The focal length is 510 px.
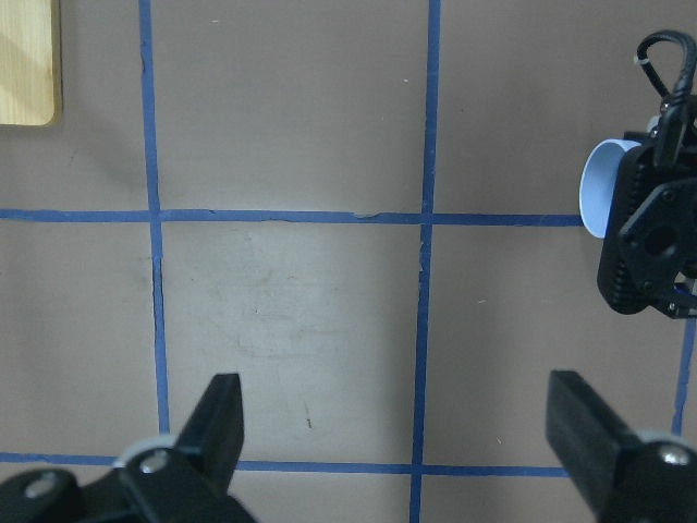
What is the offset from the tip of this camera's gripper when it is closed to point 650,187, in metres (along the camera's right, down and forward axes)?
(0.145, -0.077, 0.112)

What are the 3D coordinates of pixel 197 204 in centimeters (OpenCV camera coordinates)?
(-13.9, -4.8, 44.5)

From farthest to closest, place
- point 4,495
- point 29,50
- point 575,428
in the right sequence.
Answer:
point 29,50
point 575,428
point 4,495

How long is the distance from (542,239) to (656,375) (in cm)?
16.6

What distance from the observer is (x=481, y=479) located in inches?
18.95

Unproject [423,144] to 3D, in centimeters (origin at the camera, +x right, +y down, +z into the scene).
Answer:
(5.6, -9.8, 43.3)

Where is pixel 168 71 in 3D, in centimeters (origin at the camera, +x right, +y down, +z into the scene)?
(-15.9, -15.8, 42.8)

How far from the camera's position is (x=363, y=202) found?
442mm

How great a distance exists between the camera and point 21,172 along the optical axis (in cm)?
44.3

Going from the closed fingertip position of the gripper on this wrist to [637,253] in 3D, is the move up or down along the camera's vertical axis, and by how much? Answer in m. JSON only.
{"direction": "up", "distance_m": 0.042}

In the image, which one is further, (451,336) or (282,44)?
(451,336)

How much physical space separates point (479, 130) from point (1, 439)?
0.528 metres

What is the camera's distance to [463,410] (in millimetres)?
470

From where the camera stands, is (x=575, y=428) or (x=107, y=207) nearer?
(x=575, y=428)

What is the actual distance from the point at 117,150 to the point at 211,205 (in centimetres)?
9.3

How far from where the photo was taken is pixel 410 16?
16.42 inches

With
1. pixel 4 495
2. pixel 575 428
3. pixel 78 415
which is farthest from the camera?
pixel 78 415

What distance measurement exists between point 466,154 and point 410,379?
0.680 feet

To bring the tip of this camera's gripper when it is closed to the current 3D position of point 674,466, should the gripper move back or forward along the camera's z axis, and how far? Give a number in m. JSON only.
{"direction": "back", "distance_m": 0.065}

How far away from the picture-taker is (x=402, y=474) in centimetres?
48.2

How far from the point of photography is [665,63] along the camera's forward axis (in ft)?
1.374

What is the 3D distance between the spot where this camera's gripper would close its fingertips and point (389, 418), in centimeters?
33.3

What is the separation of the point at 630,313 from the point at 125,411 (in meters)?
0.432

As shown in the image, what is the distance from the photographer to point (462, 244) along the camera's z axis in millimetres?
446

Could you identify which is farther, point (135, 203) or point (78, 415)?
point (78, 415)

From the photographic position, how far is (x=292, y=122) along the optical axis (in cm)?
43.2

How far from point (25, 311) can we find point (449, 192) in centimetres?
39.7
